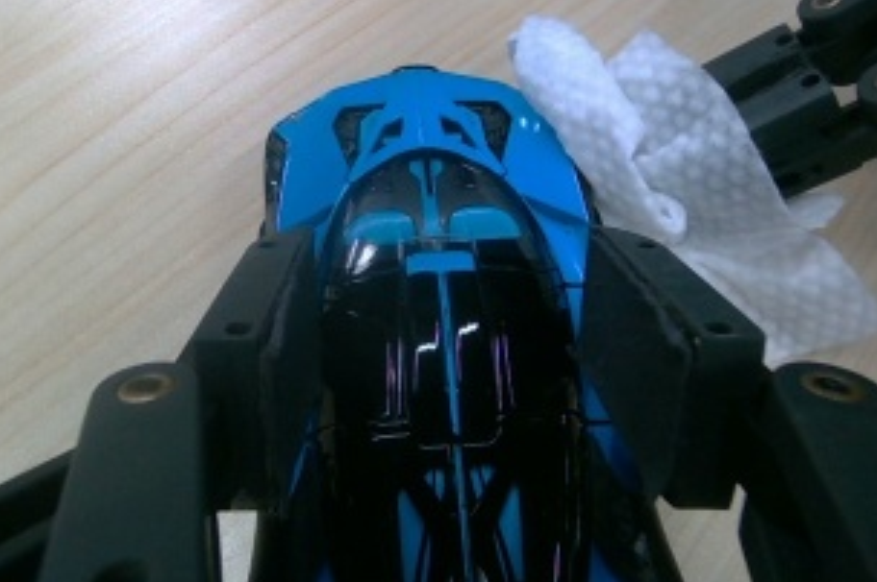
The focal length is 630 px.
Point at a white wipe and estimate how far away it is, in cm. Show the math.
Location: (644, 116)
Endpoints: (525, 22), (856, 339)
Span in pixels = √((856 - 525)² + (339 - 22)²) = 458 px
Physical span ≈ 8.9 cm
Depth = focal length · physical span / span in pixels = 630 · 8.9 / 458 = 12.2 cm
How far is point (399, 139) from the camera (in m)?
0.122
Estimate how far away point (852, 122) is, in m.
0.107
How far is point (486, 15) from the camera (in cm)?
18.1
